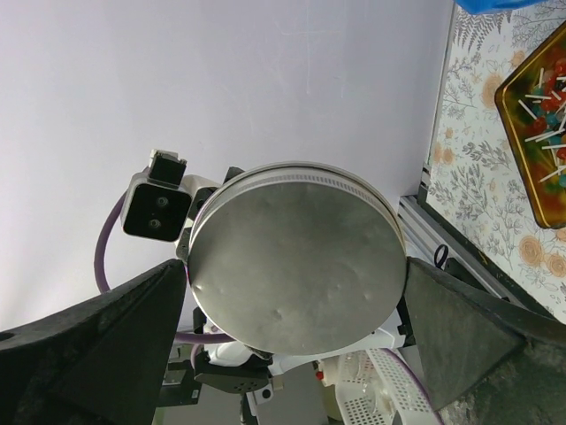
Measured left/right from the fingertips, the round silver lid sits 2 millimeters right.
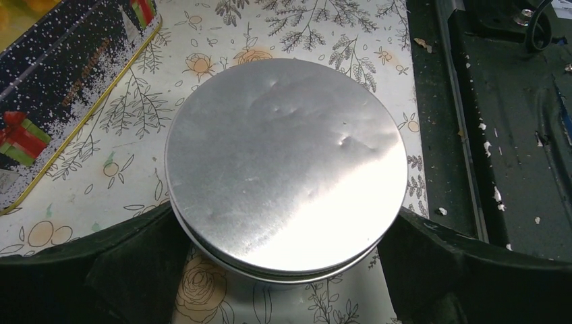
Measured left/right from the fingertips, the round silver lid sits 2 millimeters right.
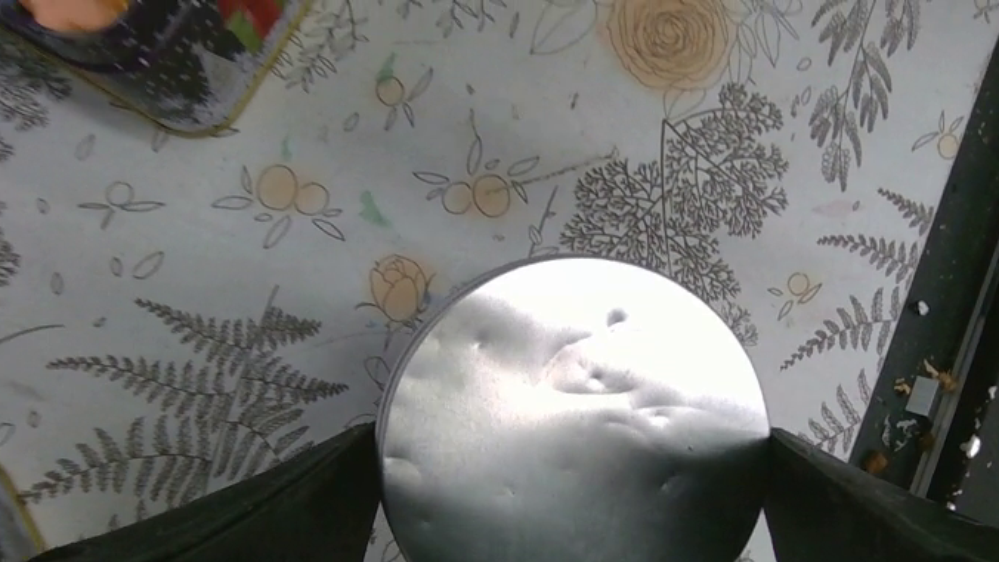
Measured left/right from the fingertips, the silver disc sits 2 millimeters right.
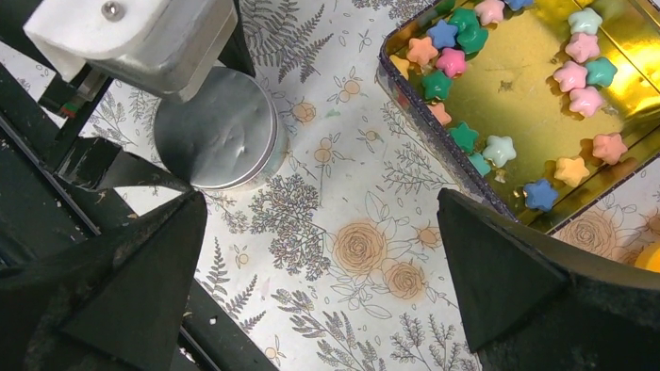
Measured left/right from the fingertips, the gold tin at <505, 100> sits 146 millimeters right.
